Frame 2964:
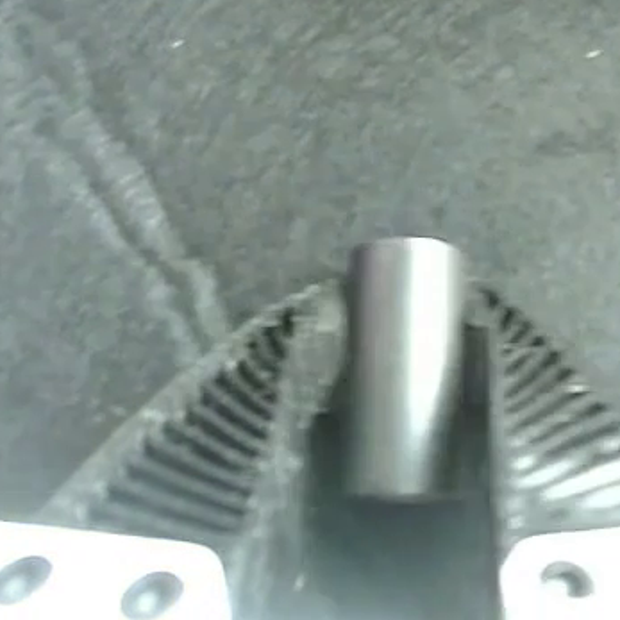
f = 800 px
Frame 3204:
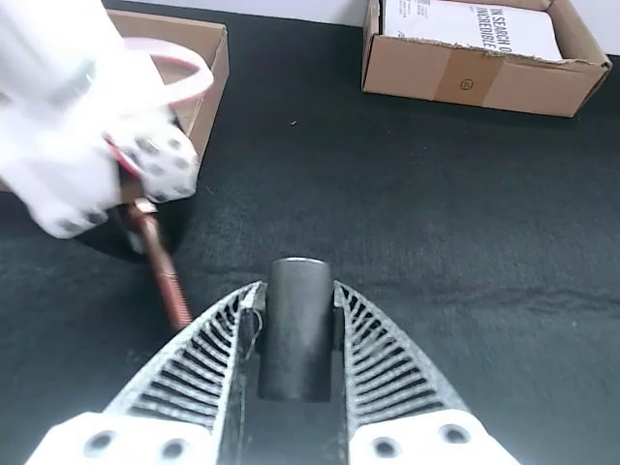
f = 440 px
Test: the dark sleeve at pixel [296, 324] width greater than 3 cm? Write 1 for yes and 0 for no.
0

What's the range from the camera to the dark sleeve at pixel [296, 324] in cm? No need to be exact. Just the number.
12

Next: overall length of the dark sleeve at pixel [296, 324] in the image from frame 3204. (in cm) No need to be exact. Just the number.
4

